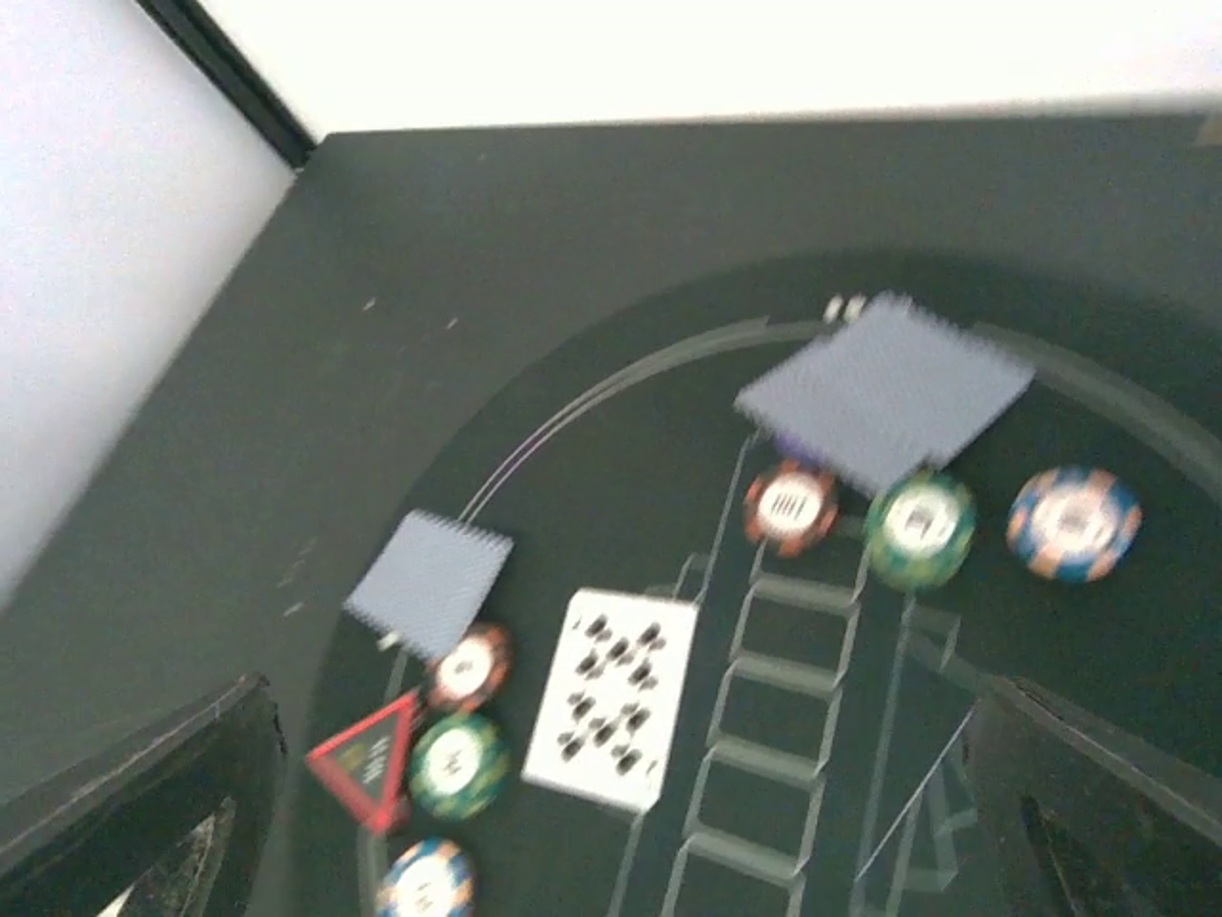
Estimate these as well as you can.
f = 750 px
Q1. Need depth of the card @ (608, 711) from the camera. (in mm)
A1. 329 millimetres

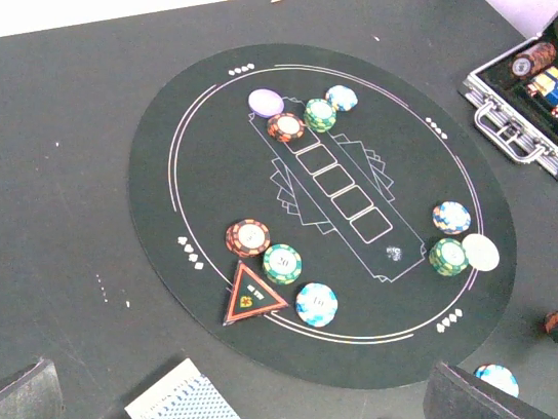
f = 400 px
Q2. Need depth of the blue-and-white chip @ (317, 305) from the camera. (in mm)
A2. 403 millimetres

